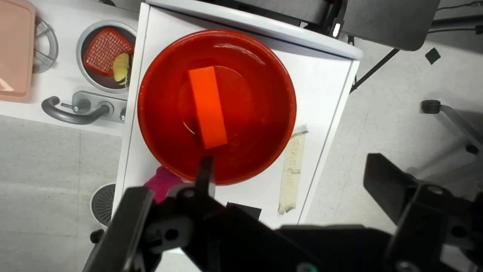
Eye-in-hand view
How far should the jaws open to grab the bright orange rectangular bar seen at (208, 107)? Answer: 3 cm
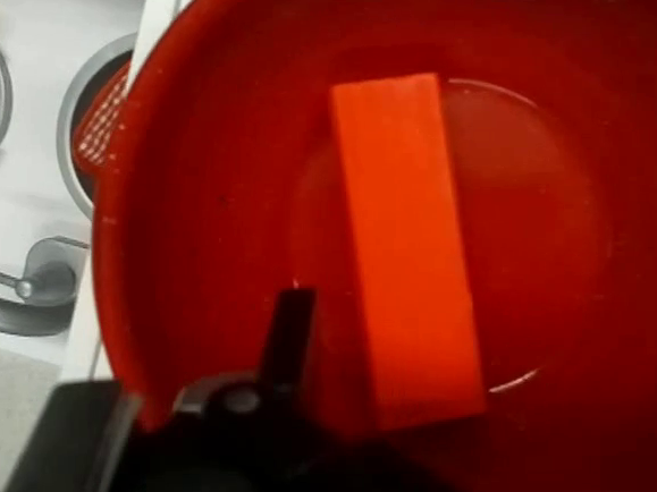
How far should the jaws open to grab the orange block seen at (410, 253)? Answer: 3 cm
